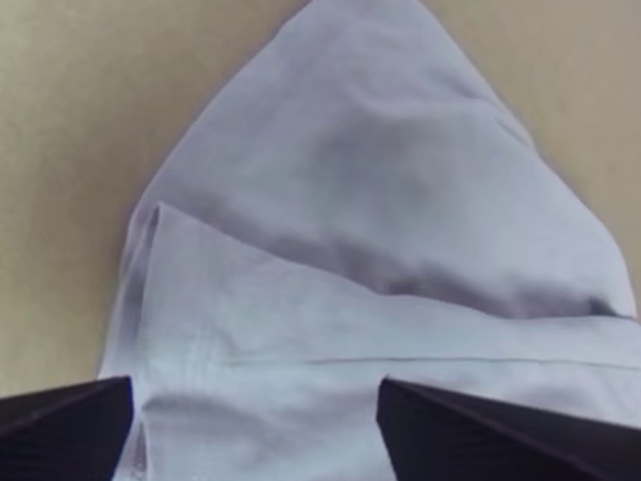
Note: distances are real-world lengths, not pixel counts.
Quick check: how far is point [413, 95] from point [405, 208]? ~49 mm
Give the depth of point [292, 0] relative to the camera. Roughly 193 mm from the viewpoint.
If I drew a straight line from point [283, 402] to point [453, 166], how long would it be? 113 mm or so.
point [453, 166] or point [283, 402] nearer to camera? Point [283, 402], it seems.
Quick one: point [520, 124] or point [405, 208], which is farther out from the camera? Probably point [520, 124].
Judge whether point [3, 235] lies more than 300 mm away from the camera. nope
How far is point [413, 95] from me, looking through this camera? The camera is 207 mm from point [413, 95].
